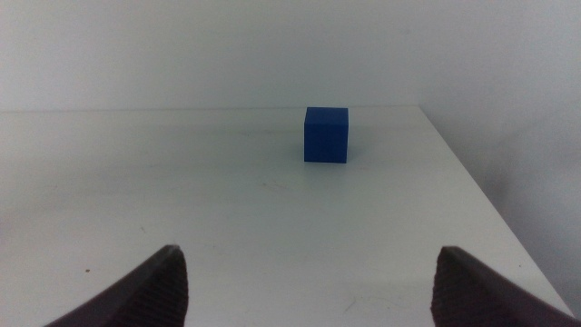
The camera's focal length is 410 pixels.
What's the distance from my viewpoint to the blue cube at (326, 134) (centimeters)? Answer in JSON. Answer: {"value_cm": 46.8}
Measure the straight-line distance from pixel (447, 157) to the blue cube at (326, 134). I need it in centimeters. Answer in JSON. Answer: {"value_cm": 15.3}
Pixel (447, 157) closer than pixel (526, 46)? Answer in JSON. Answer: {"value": true}
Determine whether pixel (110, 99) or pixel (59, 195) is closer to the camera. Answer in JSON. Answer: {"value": "pixel (59, 195)"}
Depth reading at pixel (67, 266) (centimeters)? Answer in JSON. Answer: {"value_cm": 34.3}
